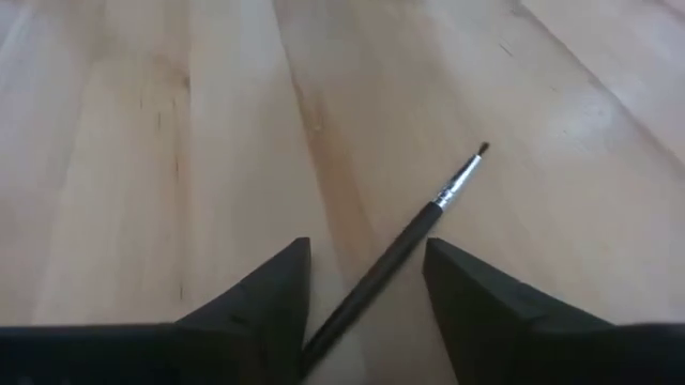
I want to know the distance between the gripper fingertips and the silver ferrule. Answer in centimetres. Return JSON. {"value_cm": 3.5}
